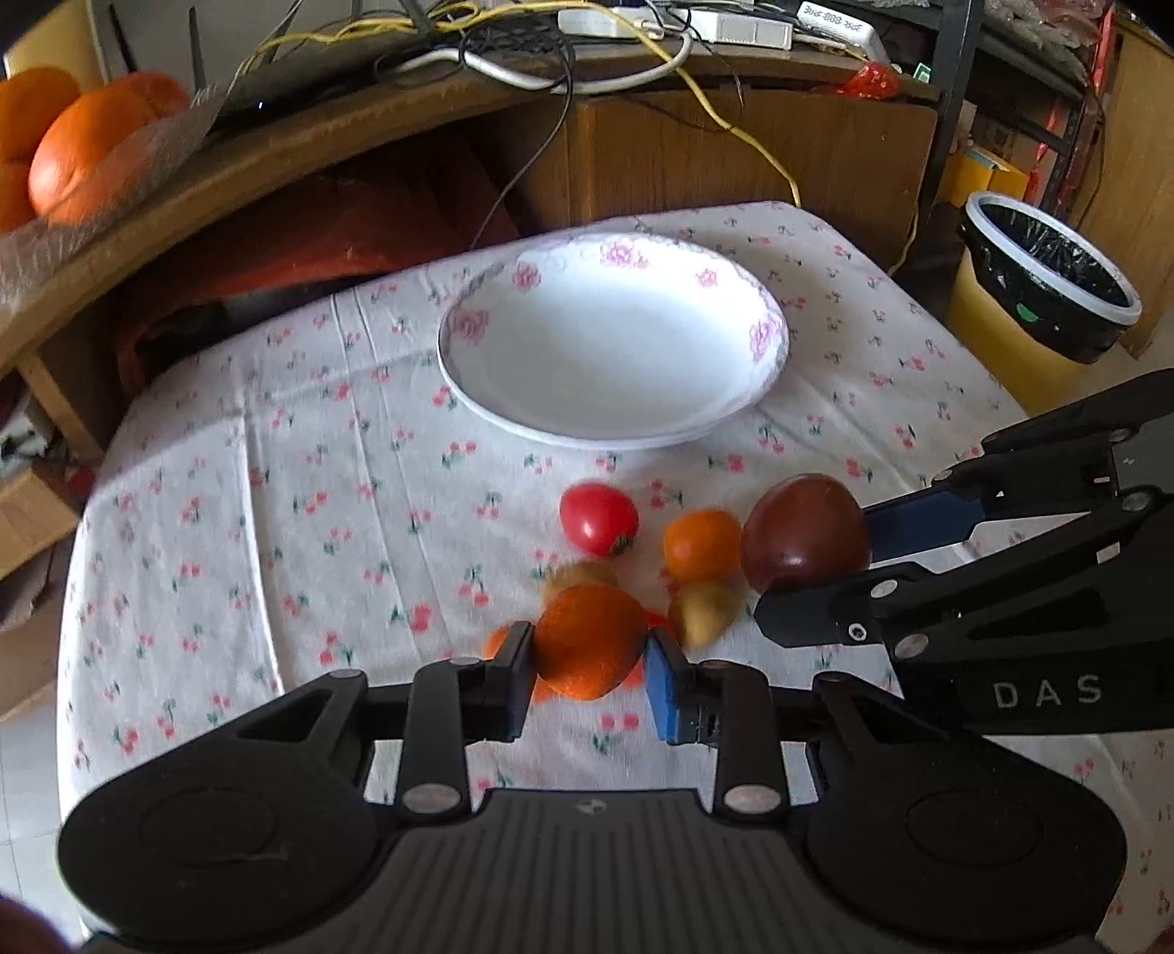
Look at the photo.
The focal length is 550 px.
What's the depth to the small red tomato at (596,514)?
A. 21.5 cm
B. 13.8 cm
A
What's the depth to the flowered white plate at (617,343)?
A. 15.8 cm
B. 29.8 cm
B
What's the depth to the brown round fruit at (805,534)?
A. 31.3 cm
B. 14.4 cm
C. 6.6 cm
B
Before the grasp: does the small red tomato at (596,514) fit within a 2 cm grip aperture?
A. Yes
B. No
B
